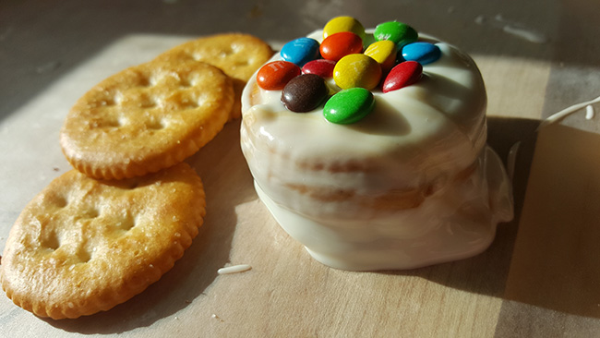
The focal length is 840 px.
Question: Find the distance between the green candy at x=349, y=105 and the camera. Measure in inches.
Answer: approx. 8.0 inches

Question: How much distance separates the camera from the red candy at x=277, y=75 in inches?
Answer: approx. 8.7 inches

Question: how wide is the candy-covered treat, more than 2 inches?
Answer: yes

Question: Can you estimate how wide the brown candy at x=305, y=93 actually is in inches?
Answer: approx. 0.5 inches

